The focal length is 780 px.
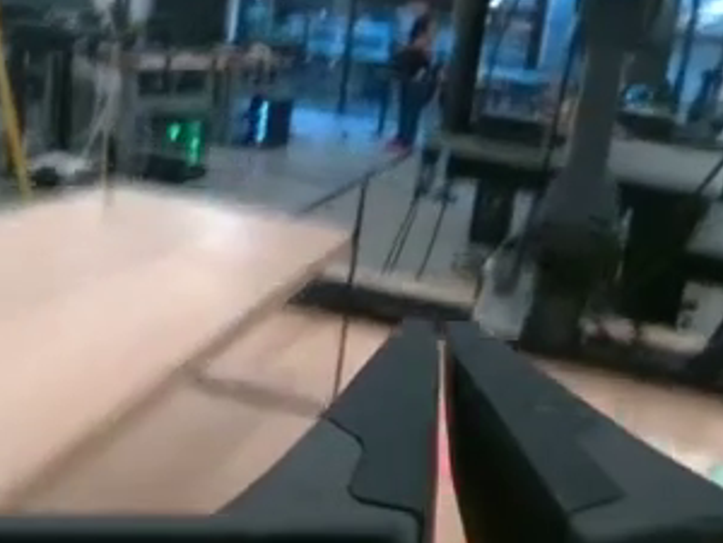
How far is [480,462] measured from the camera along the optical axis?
0.08m

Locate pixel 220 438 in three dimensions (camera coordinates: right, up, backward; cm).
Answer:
(-9.7, -11.4, -54.8)

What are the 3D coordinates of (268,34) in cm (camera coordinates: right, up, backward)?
(-58.7, 149.3, -484.8)

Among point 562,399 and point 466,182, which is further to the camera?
point 466,182

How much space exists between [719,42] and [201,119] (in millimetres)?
3083

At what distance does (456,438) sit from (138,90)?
16.455 feet

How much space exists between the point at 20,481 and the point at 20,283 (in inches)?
6.71

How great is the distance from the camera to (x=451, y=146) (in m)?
1.24

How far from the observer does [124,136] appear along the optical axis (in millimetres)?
4789

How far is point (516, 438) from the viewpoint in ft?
0.24

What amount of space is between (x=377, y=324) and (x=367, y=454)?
0.73 meters

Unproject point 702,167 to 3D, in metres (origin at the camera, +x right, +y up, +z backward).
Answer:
(0.527, 0.161, -1.192)

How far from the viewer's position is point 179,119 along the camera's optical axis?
15.987 ft

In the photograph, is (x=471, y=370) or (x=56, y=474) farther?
(x=56, y=474)

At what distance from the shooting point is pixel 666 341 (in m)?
0.82

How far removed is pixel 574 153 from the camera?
2.398 feet

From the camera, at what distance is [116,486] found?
477 mm

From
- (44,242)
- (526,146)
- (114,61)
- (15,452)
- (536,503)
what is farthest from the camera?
(114,61)

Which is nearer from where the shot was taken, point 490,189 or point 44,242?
point 44,242

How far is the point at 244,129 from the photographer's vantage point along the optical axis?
4992mm

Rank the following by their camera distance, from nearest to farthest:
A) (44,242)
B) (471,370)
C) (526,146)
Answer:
(471,370)
(44,242)
(526,146)

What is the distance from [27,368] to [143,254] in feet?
0.52

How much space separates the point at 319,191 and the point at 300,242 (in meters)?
4.10
